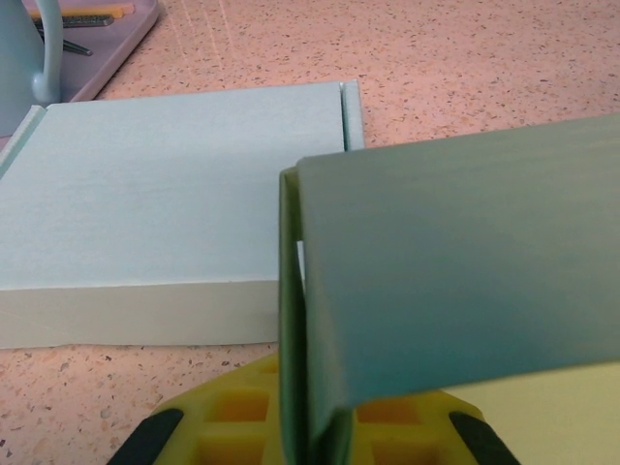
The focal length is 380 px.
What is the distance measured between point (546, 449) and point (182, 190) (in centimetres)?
14.9

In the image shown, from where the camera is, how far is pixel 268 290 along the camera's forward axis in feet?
0.382

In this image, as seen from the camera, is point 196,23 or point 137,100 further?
point 196,23

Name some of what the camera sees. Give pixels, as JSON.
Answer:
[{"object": "box", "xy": [291, 320]}]

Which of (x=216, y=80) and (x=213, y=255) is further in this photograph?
(x=216, y=80)

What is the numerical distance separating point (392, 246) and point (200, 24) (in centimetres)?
32.1

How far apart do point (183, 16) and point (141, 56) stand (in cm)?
6.6

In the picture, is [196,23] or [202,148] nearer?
[202,148]

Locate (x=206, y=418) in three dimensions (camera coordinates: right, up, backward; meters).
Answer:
(-0.017, -0.030, -0.060)

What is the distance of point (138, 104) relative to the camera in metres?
0.173

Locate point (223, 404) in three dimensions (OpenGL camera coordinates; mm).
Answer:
(-15, -31, -67)

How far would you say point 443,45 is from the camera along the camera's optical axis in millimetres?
261

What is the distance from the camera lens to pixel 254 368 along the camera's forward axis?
78mm

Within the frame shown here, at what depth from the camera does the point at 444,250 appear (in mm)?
61

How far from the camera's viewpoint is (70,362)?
0.146 metres

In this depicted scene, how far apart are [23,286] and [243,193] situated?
0.076 m

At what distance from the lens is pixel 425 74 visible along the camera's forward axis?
24.1 cm

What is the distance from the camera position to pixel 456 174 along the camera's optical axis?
73 mm
